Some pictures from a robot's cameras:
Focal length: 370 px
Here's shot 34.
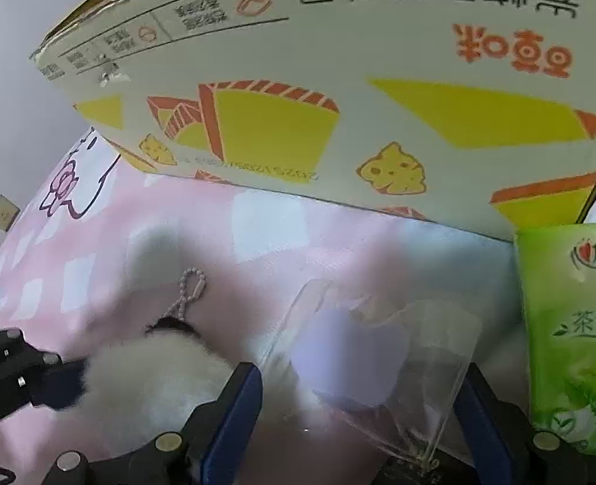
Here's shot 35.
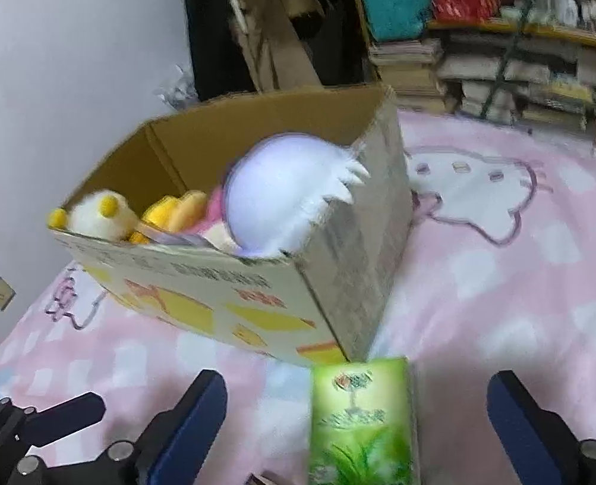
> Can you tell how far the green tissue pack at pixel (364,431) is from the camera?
15.5 centimetres.
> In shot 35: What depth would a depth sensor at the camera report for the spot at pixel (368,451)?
14.7 centimetres.
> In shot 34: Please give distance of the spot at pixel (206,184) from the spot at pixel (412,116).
12.9 centimetres.
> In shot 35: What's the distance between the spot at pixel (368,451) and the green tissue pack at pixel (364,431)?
1.0 centimetres.
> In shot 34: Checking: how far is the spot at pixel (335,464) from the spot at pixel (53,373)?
11.2 centimetres.
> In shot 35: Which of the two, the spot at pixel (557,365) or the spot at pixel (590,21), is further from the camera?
The spot at pixel (590,21).
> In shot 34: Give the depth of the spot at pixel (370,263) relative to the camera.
13.6 centimetres.
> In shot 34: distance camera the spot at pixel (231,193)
18.0 centimetres.
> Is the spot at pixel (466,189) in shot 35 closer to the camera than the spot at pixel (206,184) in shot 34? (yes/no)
No.
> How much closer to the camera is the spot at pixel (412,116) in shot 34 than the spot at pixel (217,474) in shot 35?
9.8 centimetres.
